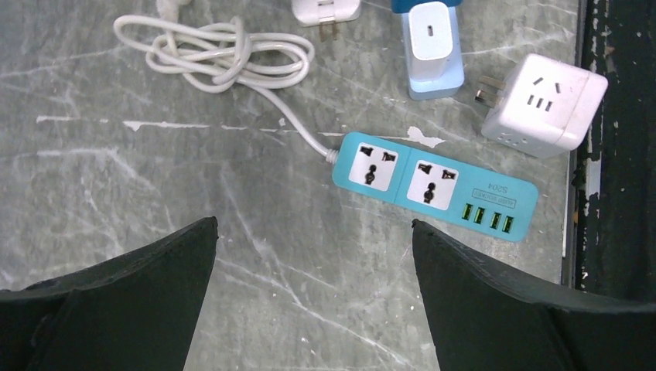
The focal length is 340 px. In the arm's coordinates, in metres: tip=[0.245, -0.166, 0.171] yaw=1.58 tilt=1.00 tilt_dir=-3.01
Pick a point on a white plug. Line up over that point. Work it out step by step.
White plug: at (545, 100)
Where the gripper would land: (353, 223)
Error right in the image ≈ 0.142 m
Error up in the image ≈ 0.088 m
Image right, in the arm's axes = (cos(yaw), sin(yaw)) = (cos(1.58), sin(1.58)) = (-0.009, 1.000)
Image up, in the arm's axes = (-sin(yaw), cos(yaw)) = (-1.000, -0.009)
Move = error right × image right + error up × image up = 0.142 × (-0.009, 1.000) + 0.088 × (-1.000, -0.009) = (-0.089, 0.141) m
Target = tip + move = (0.245, -0.166) + (-0.089, 0.141) = (0.156, -0.025) m
Length of the move = √((-0.089)² + 0.141²) = 0.167 m
Lined up already (within 0.02 m)? 0.167 ≥ 0.02, so no
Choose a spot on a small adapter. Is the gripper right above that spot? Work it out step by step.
Small adapter: at (429, 23)
Where the gripper would land: (353, 223)
Error right in the image ≈ 0.063 m
Error up in the image ≈ 0.144 m
Image right, in the arm's axes = (cos(yaw), sin(yaw)) = (cos(1.58), sin(1.58)) = (-0.009, 1.000)
Image up, in the arm's axes = (-sin(yaw), cos(yaw)) = (-1.000, -0.009)
Move = error right × image right + error up × image up = 0.063 × (-0.009, 1.000) + 0.144 × (-1.000, -0.009) = (-0.145, 0.062) m
Target = tip + move = (0.245, -0.166) + (-0.145, 0.062) = (0.100, -0.104) m
Length of the move = √((-0.145)² + 0.062²) = 0.158 m
Lined up (within 0.02 m)? 0.158 ≥ 0.02, so no
